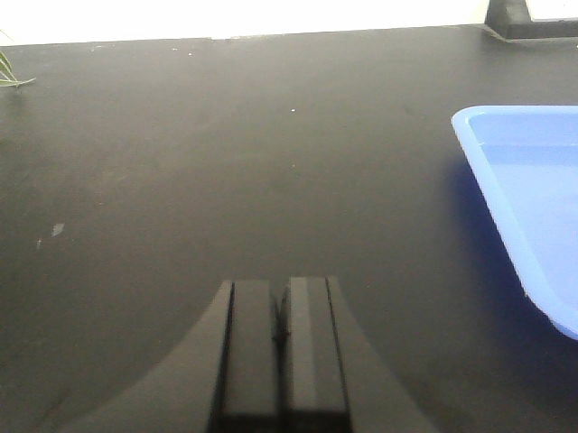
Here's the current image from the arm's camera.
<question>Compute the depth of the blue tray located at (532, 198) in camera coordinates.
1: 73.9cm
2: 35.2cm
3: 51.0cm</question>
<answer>2</answer>
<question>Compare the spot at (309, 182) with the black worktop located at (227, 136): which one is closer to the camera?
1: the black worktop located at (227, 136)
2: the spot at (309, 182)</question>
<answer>2</answer>
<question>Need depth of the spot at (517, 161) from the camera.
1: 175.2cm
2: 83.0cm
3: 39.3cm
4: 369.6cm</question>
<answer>3</answer>
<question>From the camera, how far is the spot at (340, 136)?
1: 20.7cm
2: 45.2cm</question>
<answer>2</answer>
